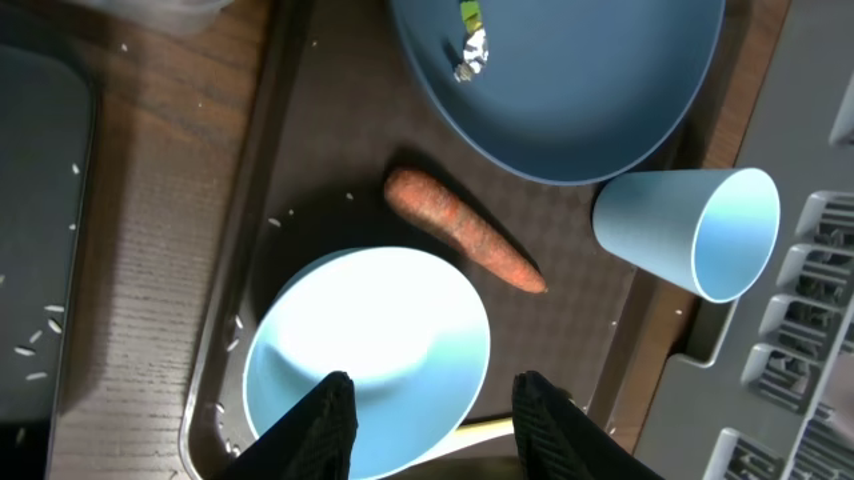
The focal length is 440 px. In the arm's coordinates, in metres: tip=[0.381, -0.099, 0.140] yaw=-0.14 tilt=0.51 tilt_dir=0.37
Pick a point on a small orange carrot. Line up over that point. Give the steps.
Small orange carrot: pixel (419, 199)
Spot straight below the gripper: (319, 270)
Error right in the image ~ 0.054 m
Error up in the image ~ 0.028 m
Image right, in the arm's axes = (cos(yaw), sin(yaw)) = (cos(-0.14), sin(-0.14)) = (0.990, -0.140)
Image up, in the arm's axes = (-sin(yaw), cos(yaw)) = (0.140, 0.990)
Move = error right * image right + error up * image up = 0.054 * (0.990, -0.140) + 0.028 * (0.140, 0.990) = (0.057, 0.020) m
New position = tip + move = (0.381, -0.099) + (0.057, 0.020) = (0.438, -0.079) m
Distance to move = sqrt(0.057**2 + 0.020**2) = 0.060 m
Lined up already (within 0.02 m)? 0.060 >= 0.02, so no
